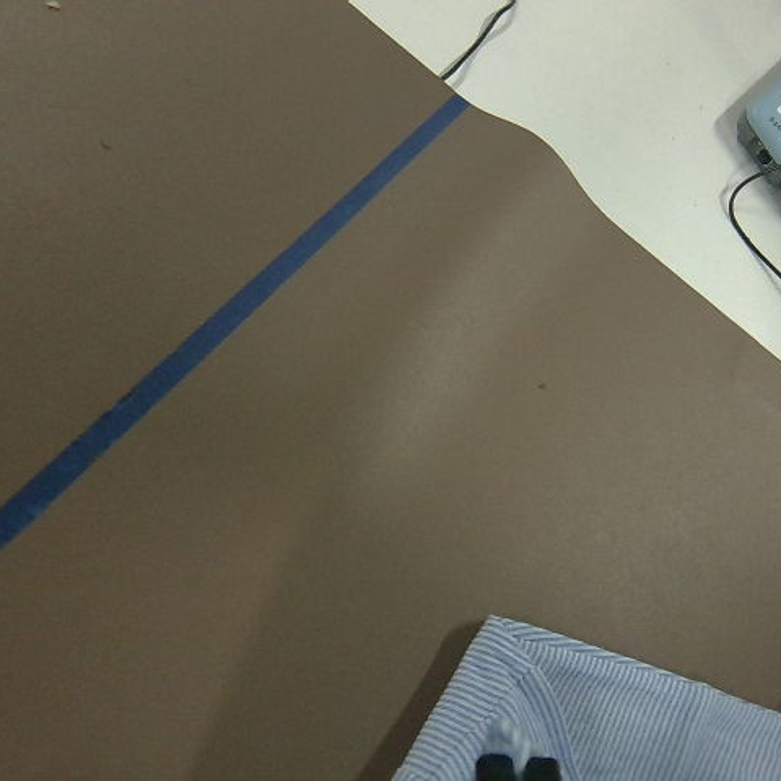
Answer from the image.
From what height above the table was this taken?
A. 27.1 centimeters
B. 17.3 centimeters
A
